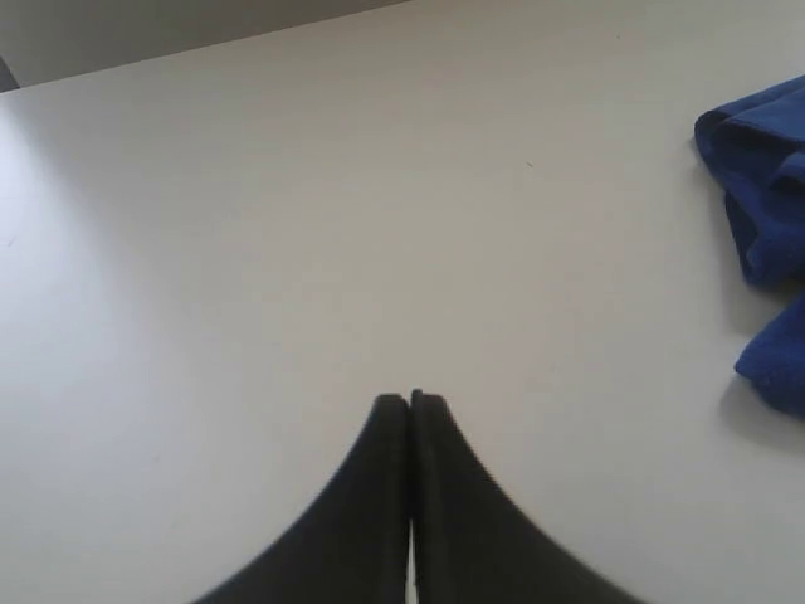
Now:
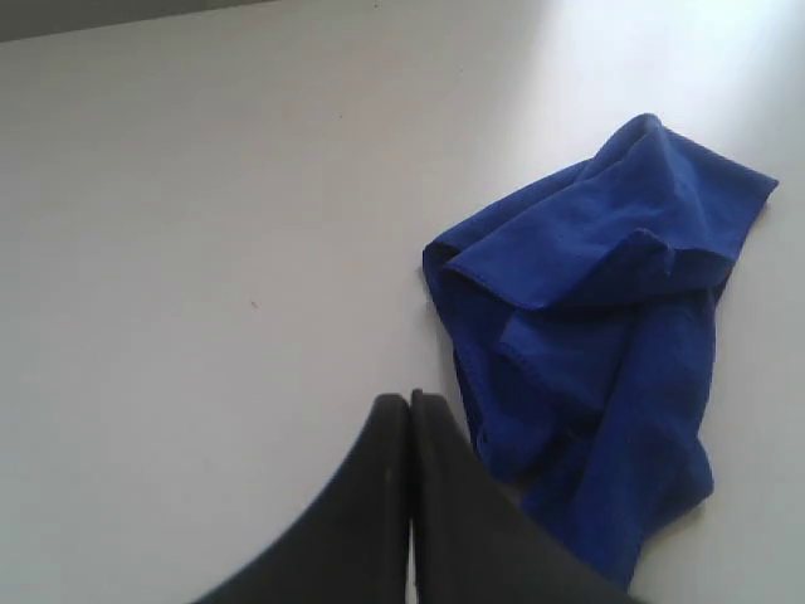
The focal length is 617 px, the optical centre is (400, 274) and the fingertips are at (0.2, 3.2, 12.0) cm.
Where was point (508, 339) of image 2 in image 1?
[789, 164]
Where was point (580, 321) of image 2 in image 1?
out of view
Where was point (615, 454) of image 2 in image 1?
out of view
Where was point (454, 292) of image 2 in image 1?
[728, 151]
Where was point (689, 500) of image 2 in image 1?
out of view
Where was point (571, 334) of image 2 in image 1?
out of view
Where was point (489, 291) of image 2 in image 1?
[768, 134]
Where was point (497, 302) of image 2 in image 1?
[775, 148]
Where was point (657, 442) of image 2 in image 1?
out of view
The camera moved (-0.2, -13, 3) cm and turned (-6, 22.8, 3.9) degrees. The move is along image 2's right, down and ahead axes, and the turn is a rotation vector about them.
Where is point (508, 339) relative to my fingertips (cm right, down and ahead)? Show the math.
Match in image 1: (789, 164)
Lens distortion: small
Without the rotation = (789, 164) rotated by (6, -22.8, -3.9) degrees = (499, 100)
Disparity in y = 100 − 339 = -239 px
Pixels from centre = 100 − 274 = -174 px
Depth = (focal length × move down − pixels from centre × move ahead) / disparity = (617 × (-13) − (-174) × 3) / (-239) = (-8021 − (-522)) / (-239) = -7499 / (-239) = 31.4 cm
Right of the camera = (x − centre x) × depth / focal length = (508 − 400) × 31.4 / 617 = 5.5 cm
Down from the camera = (y − centre y) × depth / focal length = (339 − 274) × 31.4 / 617 = 3.3 cm
Offset = (right, down, depth) − fingertips = (5.5, 3.3, 31.4) − (0.2, 3.2, 12.0) = (5.3, 0.1, 19.4) cm
Between the fingers? no
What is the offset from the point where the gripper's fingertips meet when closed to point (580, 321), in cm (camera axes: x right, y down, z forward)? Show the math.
Match in image 1: out of view, so can't triangulate
Depth by eye ≈ 33.3 cm
Right of the camera = (x − centre x) × depth / focal length = (580 − 400) × 33.3 / 617 = 9.7 cm
Down from the camera = (y − centre y) × depth / focal length = (321 − 274) × 33.3 / 617 = 2.5 cm
Offset = (right, down, depth) − fingertips = (9.7, 2.5, 33.3) − (0.2, 3.2, 12.0) = (9.5, -0.7, 21.3) cm
Between the fingers? no
